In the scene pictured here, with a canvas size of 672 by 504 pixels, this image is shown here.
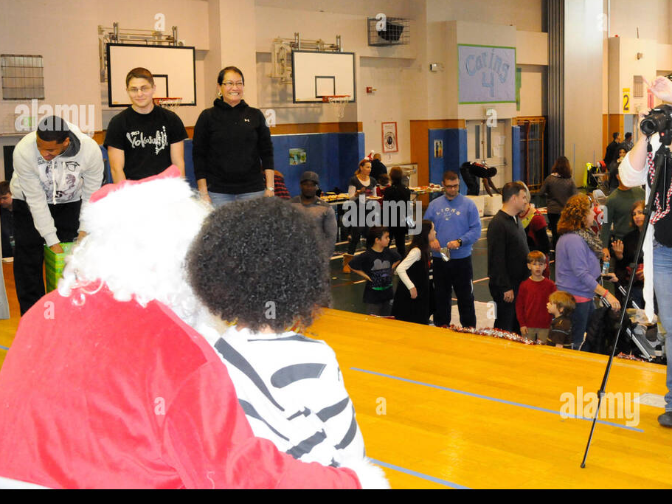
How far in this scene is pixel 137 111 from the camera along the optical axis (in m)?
5.36

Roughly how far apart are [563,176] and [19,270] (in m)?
7.10

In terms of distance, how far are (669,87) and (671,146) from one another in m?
0.31

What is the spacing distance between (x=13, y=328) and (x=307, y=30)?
10.4 metres

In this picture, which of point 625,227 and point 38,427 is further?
point 625,227

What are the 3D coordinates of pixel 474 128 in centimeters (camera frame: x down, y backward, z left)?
(-286, -1857, -322)

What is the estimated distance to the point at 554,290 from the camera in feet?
20.5

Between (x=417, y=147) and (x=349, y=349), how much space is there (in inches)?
494

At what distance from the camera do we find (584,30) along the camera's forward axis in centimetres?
2118

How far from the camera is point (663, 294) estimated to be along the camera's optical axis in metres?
3.69

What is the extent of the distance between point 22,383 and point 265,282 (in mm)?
491

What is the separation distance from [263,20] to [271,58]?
67 centimetres

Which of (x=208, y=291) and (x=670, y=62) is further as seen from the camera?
(x=670, y=62)

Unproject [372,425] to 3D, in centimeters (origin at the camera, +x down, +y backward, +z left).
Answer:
(85, -396, -18)

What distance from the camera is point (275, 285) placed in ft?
5.52

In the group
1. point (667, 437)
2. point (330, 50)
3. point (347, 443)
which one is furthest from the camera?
point (330, 50)

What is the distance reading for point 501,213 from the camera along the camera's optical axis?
6951 mm

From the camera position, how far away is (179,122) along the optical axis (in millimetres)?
5464

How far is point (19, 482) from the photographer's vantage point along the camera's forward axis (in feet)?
4.46

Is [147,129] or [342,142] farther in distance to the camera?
[342,142]

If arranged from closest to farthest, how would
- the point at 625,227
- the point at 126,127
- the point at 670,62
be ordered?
the point at 126,127 < the point at 625,227 < the point at 670,62

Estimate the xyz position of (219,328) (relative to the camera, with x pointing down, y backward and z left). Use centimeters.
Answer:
(17, -183, 26)

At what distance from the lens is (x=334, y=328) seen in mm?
5950
